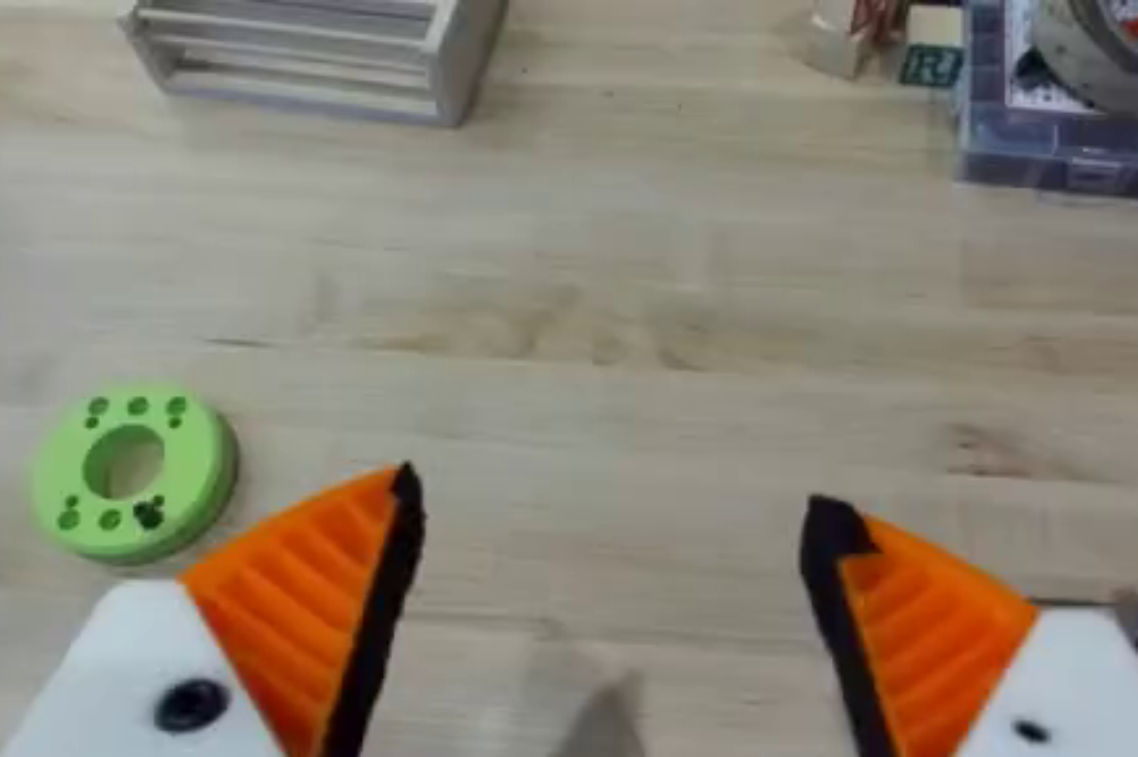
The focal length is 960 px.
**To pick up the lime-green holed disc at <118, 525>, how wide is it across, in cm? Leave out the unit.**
9.0

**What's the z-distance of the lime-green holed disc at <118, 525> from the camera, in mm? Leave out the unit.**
427

